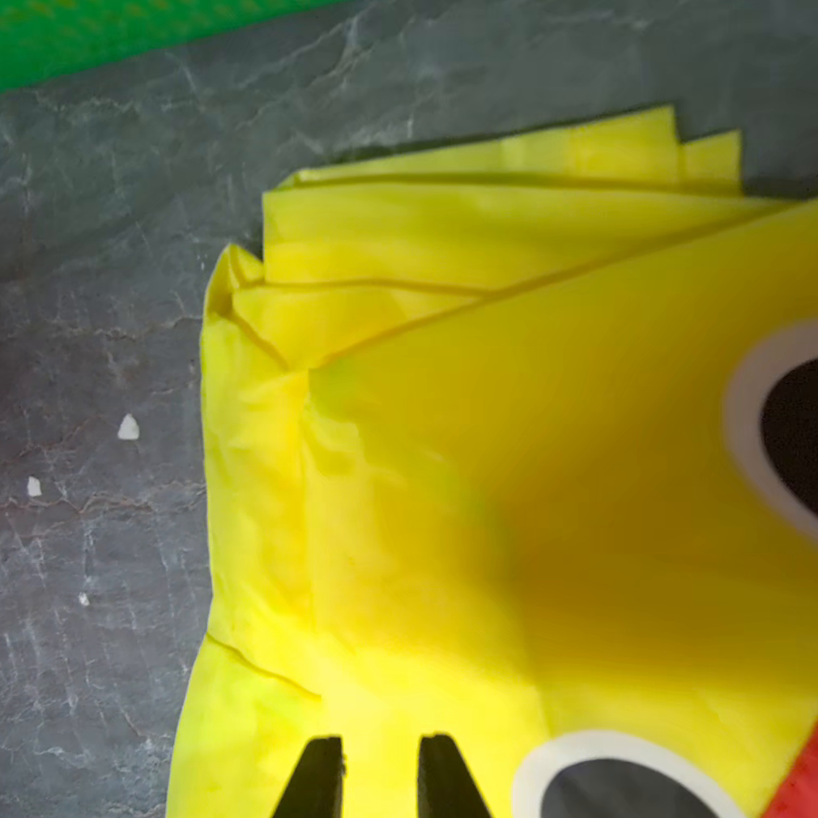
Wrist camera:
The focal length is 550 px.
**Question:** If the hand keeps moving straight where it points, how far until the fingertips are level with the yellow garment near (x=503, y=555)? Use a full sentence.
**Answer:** Along where the gripper points, the separation between its tips and the yellow garment near (x=503, y=555) is 5 cm.

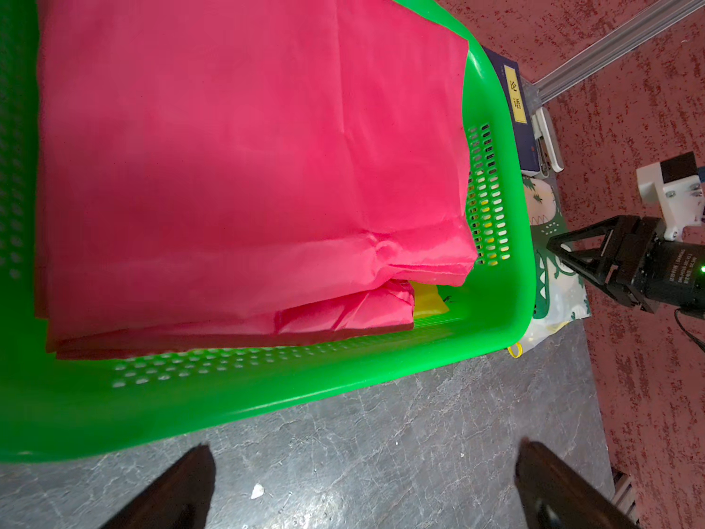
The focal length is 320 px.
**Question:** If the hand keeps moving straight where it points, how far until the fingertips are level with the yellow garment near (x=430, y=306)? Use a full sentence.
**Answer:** Along where the gripper points, the separation between its tips and the yellow garment near (x=430, y=306) is 19 cm.

